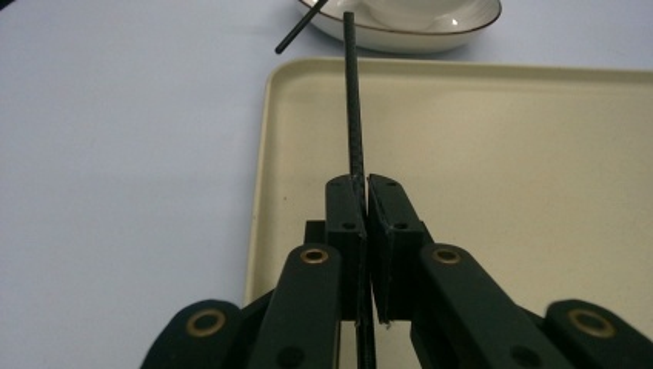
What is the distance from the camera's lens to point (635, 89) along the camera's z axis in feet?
0.84

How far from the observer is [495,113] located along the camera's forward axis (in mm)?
221

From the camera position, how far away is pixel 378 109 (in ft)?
0.70

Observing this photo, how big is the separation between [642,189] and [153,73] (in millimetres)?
307

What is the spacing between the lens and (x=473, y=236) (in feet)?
0.51

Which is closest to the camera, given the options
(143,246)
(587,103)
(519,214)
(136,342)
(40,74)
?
(136,342)

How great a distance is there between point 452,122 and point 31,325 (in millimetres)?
224

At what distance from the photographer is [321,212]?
15.7 centimetres

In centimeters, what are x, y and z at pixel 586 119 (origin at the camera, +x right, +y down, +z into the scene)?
(17.6, -4.5, 22.5)

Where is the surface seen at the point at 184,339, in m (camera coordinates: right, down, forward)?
(-0.022, 0.024, 0.052)

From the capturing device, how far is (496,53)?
284 mm

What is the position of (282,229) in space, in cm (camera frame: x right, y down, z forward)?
(-2.0, 2.0, 14.9)

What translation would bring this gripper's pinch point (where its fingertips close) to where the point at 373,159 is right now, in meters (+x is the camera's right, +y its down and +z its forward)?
(0.016, -0.021, 0.070)

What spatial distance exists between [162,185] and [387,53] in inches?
7.47

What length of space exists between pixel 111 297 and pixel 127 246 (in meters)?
0.02

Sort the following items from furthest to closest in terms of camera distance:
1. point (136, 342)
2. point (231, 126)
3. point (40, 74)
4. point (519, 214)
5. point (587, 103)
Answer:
point (587, 103) > point (40, 74) > point (231, 126) > point (519, 214) > point (136, 342)

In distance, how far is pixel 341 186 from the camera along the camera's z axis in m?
0.10

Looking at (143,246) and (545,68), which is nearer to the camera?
(143,246)

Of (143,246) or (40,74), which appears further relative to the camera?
(40,74)

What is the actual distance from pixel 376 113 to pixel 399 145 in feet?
0.10

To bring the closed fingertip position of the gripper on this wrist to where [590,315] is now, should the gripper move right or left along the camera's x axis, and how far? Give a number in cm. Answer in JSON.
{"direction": "right", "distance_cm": 3.4}

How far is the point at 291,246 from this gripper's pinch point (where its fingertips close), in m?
0.04

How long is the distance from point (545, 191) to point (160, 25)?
0.30 meters

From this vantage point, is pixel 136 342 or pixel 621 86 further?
pixel 621 86

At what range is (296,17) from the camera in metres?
0.30

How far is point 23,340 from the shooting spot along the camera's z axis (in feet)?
0.37

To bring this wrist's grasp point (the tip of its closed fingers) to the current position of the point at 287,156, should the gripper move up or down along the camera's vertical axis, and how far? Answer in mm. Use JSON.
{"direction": "up", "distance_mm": 23}
